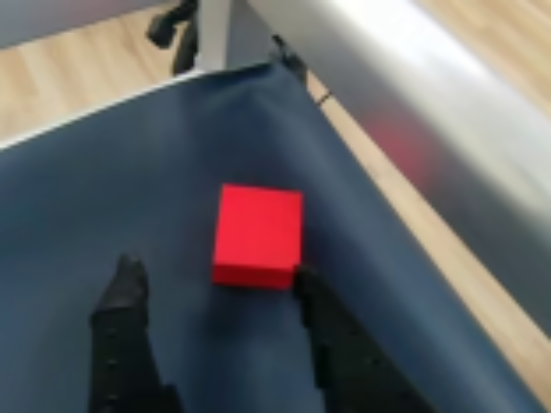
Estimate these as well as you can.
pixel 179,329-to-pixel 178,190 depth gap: 1.0 inches
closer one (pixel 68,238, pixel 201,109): pixel 68,238
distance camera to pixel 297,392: 6.3 inches
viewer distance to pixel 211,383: 6.1 inches
